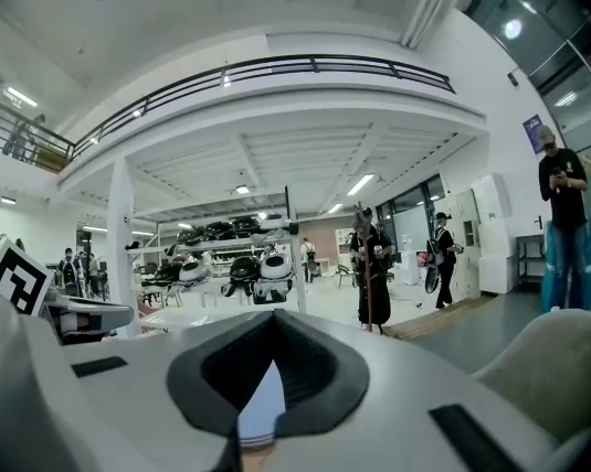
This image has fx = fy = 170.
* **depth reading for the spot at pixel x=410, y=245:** 13.2 feet
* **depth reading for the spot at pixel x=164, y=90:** 5.1 feet
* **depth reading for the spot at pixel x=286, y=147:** 7.9 feet
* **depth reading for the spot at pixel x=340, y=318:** 9.1 feet
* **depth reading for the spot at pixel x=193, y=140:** 5.0 feet
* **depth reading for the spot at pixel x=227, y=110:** 4.5 feet
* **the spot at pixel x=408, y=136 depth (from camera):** 7.5 feet
